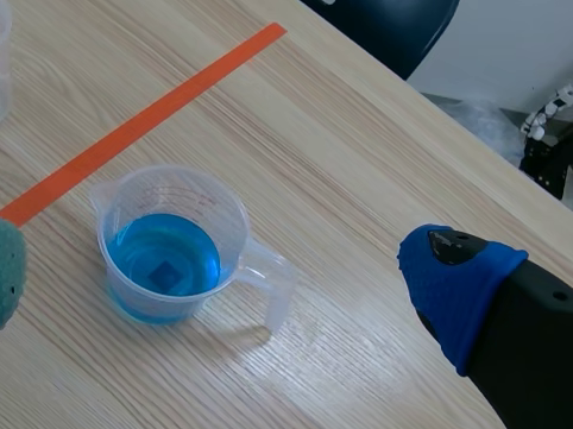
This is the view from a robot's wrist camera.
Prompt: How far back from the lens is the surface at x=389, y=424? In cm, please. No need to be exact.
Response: about 36cm

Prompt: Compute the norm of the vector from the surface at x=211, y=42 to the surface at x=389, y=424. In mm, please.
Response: about 402mm

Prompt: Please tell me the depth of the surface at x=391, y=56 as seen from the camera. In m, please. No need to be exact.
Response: about 0.68m

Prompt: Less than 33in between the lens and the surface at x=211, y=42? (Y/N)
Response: Y

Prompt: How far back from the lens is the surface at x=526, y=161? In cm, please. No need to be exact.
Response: about 180cm

